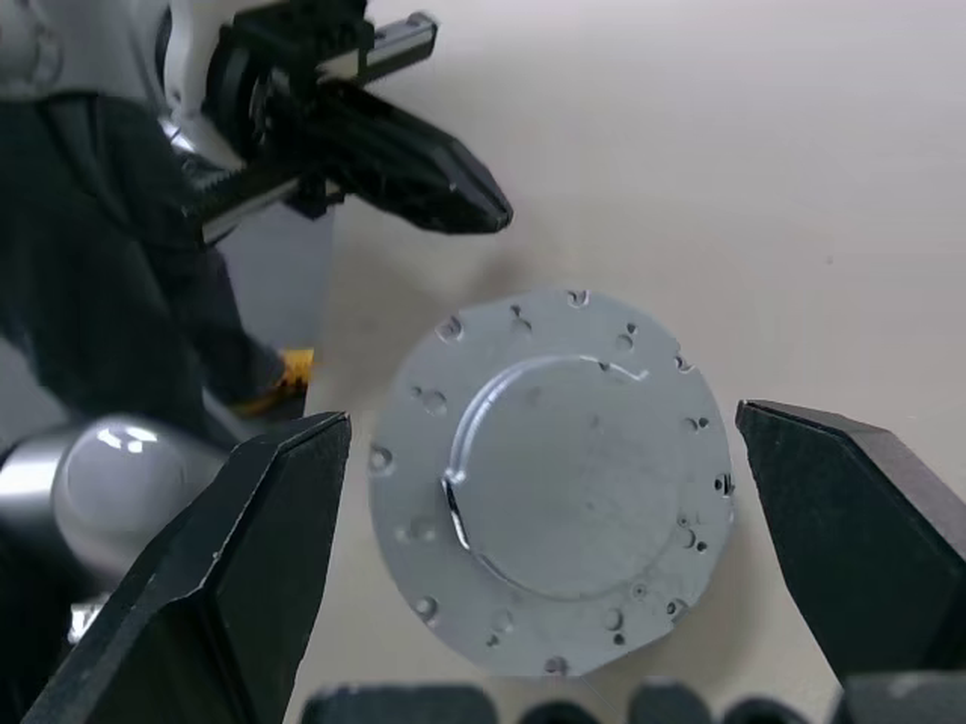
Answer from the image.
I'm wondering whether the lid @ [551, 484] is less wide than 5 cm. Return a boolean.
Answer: False
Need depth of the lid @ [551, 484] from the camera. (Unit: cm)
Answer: About 12.0 cm.
